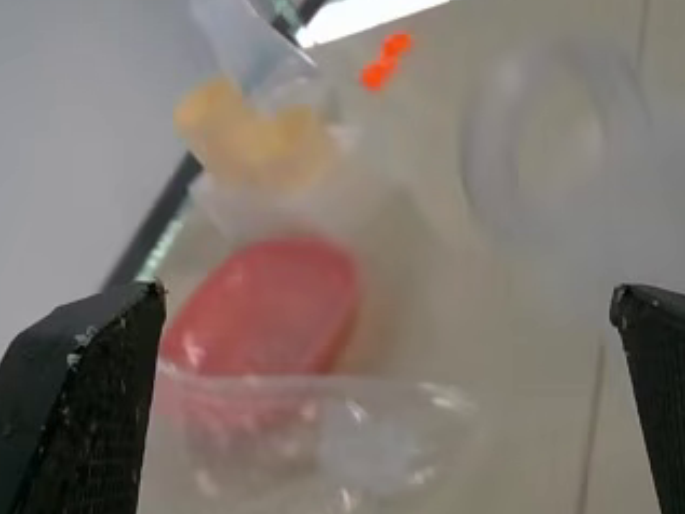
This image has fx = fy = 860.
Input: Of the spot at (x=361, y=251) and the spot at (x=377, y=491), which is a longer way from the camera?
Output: the spot at (x=361, y=251)
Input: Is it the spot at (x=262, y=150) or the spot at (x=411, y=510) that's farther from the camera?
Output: the spot at (x=262, y=150)
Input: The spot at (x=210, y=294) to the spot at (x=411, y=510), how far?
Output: about 202 mm
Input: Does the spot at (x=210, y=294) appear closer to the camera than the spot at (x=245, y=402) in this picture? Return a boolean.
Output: false
